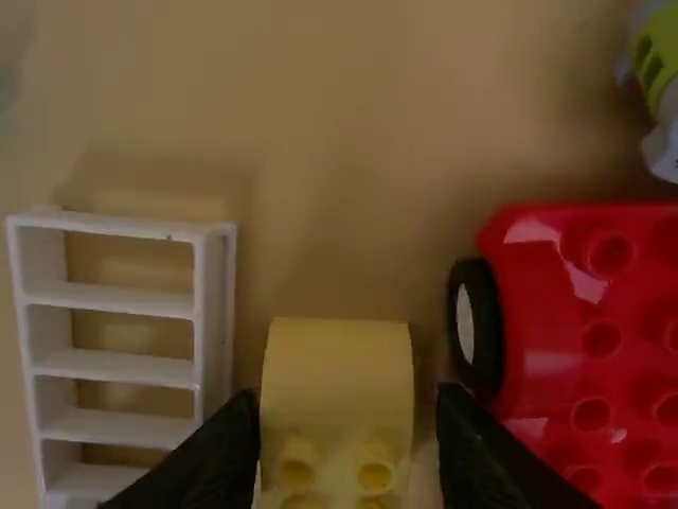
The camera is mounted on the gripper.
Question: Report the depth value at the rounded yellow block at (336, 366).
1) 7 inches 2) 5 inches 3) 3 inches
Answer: 3

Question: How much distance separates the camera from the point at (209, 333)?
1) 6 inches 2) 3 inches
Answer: 2

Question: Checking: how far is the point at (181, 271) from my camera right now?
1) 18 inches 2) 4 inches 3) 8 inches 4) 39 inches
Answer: 2

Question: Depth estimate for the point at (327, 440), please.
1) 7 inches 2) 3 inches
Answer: 2

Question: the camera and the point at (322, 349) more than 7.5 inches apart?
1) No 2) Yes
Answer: 1

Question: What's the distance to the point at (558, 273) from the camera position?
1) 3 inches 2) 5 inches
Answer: 1

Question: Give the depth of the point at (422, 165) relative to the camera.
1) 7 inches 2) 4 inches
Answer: 2

